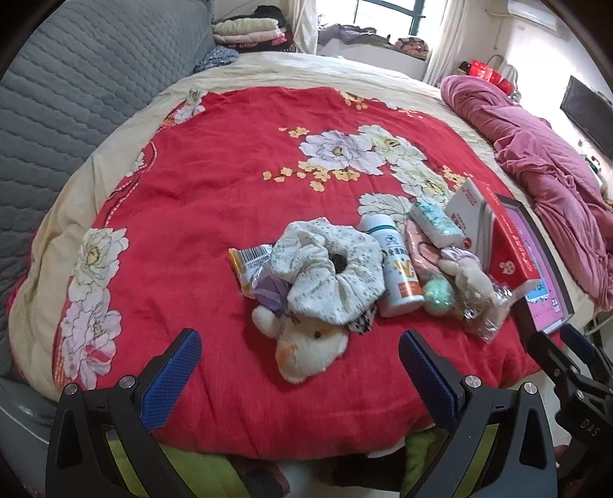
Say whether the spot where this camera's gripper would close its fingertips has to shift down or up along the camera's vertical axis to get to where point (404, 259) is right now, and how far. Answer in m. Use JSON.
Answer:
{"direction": "up", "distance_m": 0.037}

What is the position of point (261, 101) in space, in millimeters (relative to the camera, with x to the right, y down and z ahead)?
(-105, -408, 493)

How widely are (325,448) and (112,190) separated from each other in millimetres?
468

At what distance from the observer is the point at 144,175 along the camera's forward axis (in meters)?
0.313

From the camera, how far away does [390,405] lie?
0.176m

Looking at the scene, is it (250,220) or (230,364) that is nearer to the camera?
(230,364)

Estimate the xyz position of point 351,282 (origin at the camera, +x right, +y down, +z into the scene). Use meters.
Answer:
(0.037, 0.015, 0.173)

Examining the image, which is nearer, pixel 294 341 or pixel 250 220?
pixel 294 341

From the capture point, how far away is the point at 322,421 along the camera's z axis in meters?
0.168

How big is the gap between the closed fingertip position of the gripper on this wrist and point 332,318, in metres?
0.031

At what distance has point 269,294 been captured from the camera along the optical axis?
0.600 ft

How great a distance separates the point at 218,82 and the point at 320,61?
812 millimetres

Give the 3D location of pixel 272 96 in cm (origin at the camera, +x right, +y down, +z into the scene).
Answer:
(-7.9, -43.0, 50.3)

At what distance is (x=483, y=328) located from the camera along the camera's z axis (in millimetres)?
197

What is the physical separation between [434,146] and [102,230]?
2.373ft

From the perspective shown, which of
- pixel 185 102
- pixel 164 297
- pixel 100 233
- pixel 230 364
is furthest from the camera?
pixel 185 102

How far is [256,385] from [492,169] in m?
0.847

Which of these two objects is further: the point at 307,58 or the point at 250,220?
the point at 307,58

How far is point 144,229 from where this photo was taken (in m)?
0.253

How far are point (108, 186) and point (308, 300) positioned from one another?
40.4cm

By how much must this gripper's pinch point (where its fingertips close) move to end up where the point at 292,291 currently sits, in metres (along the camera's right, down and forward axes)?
(-0.007, -0.015, 0.032)

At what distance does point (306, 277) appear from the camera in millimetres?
164

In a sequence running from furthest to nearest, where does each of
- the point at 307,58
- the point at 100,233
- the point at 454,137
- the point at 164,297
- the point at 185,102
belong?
the point at 307,58 > the point at 454,137 > the point at 185,102 > the point at 100,233 > the point at 164,297

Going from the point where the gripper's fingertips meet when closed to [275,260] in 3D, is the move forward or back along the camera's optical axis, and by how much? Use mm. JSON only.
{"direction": "forward", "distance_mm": 36}

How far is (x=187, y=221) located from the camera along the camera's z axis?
26.4 cm

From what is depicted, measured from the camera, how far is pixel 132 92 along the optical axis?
469 millimetres

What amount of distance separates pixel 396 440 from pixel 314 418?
3.97 inches
